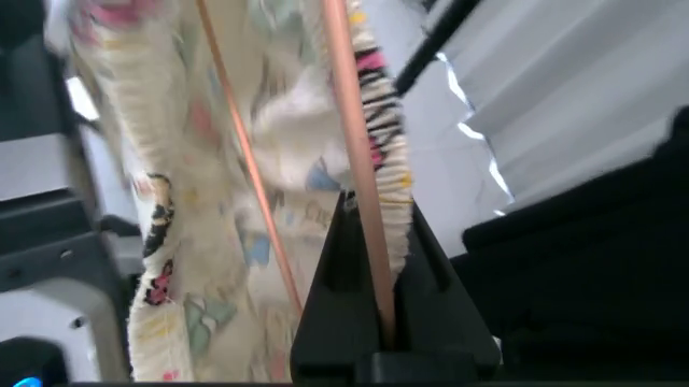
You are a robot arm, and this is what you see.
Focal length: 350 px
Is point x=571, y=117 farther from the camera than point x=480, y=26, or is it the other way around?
Point x=480, y=26.
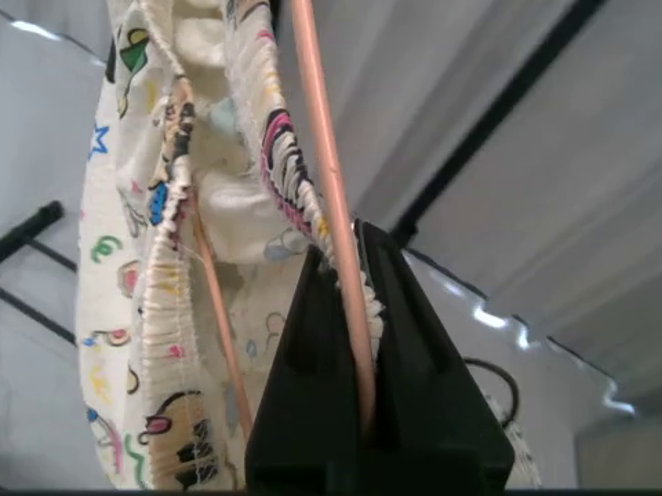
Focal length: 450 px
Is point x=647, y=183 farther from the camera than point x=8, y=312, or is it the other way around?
Point x=647, y=183.
